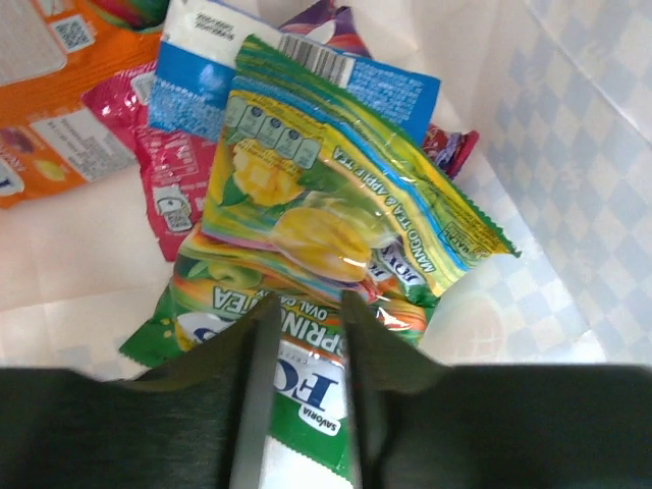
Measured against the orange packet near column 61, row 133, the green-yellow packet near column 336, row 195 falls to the right in the image.
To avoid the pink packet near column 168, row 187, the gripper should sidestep right.
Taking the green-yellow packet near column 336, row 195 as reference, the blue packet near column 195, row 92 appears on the left side in the photo.
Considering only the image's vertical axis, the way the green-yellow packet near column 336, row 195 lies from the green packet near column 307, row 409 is up.
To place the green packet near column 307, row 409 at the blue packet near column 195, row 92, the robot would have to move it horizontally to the left in the image.
